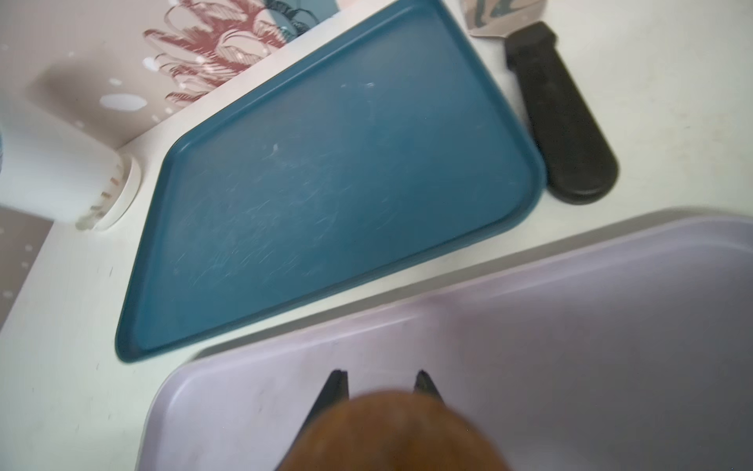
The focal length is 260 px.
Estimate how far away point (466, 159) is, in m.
0.188
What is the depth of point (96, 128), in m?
0.443
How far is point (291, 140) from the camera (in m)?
0.272
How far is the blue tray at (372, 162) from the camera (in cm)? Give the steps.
Physical size ≈ 38.6 cm
Edge pixels: (121, 315), (497, 88)
Size in the image = √((497 - 121)² + (315 - 88)²) = 439 px
Depth = focal length · physical size / size in the image = 260 · 38.6 / 439 = 22.9 cm
